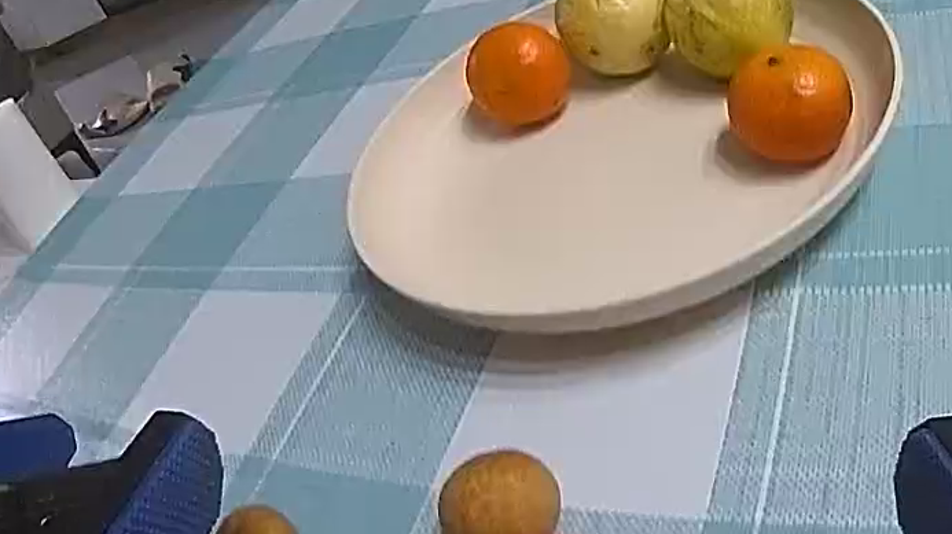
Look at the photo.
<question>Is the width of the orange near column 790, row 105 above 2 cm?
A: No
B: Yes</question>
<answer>B</answer>
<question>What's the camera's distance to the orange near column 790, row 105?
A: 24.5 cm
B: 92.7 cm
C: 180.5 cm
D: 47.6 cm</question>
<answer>A</answer>
